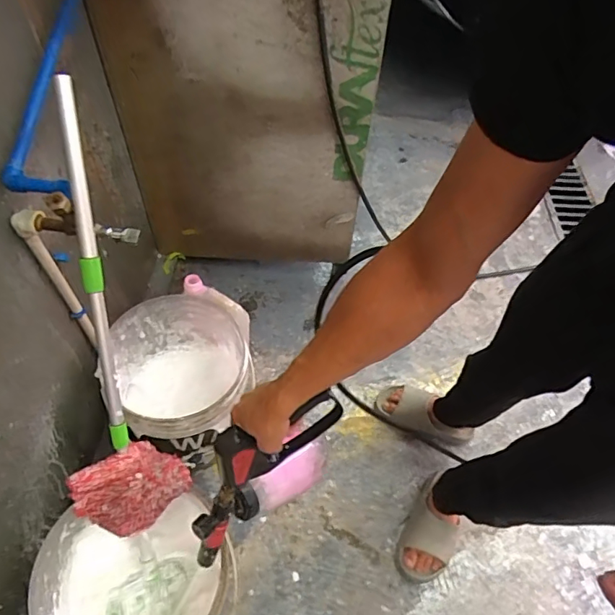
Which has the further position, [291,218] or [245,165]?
[291,218]

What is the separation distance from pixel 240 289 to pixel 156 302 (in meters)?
0.52

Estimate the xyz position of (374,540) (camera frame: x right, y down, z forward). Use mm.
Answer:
(165, 570, 1231)

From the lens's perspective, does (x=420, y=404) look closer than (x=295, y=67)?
No

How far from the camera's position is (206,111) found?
116.3 cm

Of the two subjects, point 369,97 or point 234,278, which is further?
point 234,278

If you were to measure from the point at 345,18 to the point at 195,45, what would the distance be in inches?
12.35

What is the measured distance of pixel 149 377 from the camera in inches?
48.06

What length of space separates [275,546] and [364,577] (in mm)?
220

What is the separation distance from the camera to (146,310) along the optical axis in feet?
3.62

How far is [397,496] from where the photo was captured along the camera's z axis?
51.47 inches

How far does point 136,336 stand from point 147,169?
1.470ft

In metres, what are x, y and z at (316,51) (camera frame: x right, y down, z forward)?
(0.020, -0.557, 1.060)

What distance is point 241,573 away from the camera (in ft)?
3.82

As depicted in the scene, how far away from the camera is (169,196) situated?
4.448ft

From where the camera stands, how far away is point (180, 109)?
1152mm

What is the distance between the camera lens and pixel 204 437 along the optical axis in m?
1.11

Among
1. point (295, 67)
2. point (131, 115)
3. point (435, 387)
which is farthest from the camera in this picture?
point (435, 387)

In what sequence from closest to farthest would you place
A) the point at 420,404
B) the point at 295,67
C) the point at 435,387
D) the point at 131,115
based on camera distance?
the point at 295,67
the point at 131,115
the point at 420,404
the point at 435,387

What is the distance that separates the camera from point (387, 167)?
6.985 ft

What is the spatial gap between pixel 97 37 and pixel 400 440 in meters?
1.22

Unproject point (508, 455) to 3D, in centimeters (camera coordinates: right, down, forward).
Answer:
(35.7, 26.3, 88.8)

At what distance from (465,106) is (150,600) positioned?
2.45m
